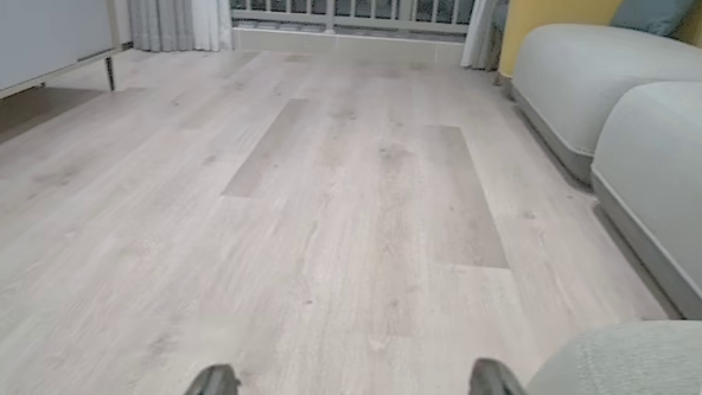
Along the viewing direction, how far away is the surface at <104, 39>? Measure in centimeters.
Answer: 256.1
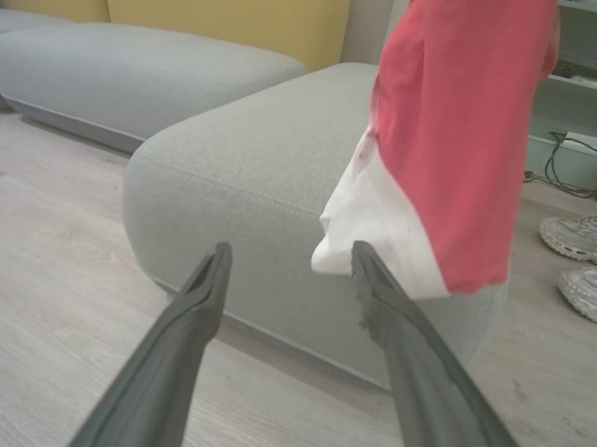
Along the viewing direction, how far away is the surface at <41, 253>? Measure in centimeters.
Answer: 72.2
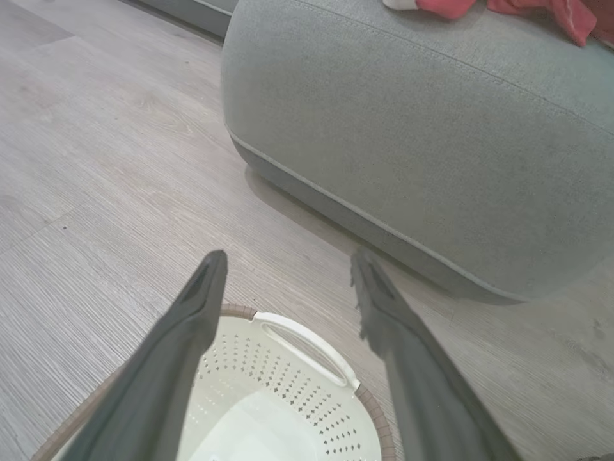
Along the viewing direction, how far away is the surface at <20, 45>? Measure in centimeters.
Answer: 82.0
